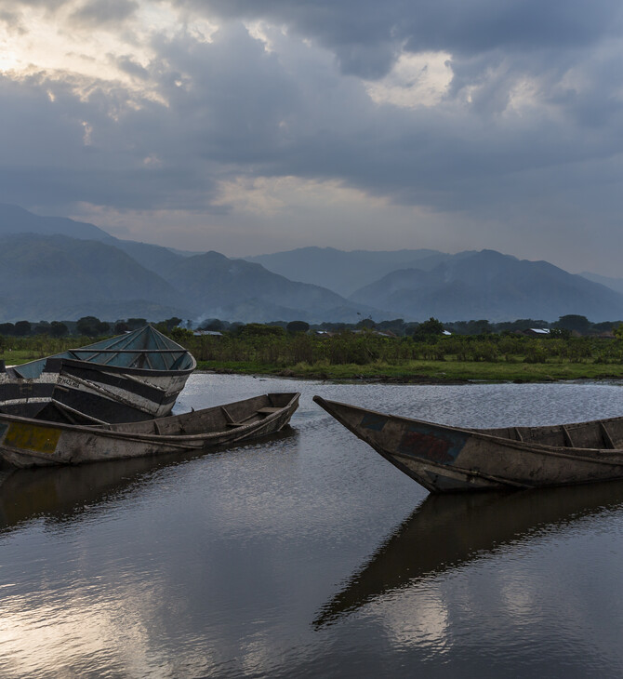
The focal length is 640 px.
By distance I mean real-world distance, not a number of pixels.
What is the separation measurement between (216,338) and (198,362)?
9788 mm

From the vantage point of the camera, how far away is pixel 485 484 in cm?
1413

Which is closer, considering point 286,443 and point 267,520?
point 267,520

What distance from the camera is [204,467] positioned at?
1792cm

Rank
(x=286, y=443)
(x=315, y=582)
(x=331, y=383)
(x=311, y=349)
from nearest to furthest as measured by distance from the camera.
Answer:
(x=315, y=582)
(x=286, y=443)
(x=331, y=383)
(x=311, y=349)

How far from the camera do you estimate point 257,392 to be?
36.4 m

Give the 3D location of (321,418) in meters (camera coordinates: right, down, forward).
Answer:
(0.41, 3.28, 26.55)

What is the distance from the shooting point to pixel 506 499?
14.1 metres

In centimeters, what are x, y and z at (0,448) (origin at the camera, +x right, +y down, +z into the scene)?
(-785, 276, 1605)

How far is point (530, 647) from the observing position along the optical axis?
8039mm

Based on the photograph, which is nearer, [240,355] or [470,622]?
[470,622]

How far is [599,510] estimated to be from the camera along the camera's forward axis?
1365 cm

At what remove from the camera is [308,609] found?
902 centimetres

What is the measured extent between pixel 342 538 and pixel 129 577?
12.7ft

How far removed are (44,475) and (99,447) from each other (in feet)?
5.10

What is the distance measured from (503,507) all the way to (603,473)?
3.18m

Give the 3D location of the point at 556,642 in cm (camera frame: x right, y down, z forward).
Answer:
(315, 389, 817)

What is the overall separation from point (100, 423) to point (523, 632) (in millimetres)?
14494

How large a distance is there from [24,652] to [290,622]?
3375 millimetres

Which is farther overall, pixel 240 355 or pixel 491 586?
pixel 240 355

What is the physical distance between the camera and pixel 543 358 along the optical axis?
167 ft

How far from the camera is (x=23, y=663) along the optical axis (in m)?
7.70

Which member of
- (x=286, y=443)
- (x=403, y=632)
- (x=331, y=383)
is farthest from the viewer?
(x=331, y=383)
